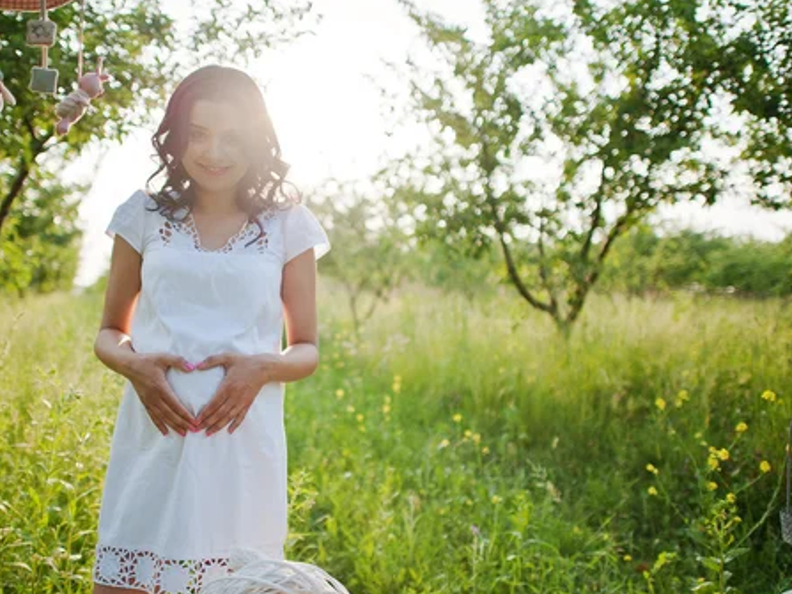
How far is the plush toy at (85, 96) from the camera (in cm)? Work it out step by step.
Endpoints: (106, 72), (56, 131)
Actual span ~ 18.2 cm
Apparent span = sqrt((106 - 56)**2 + (131 - 72)**2) = 77 px
Focal length ~ 790 px
Depth = focal length * actual span / apparent span = 790 * 18.2 / 77 = 186.7 cm
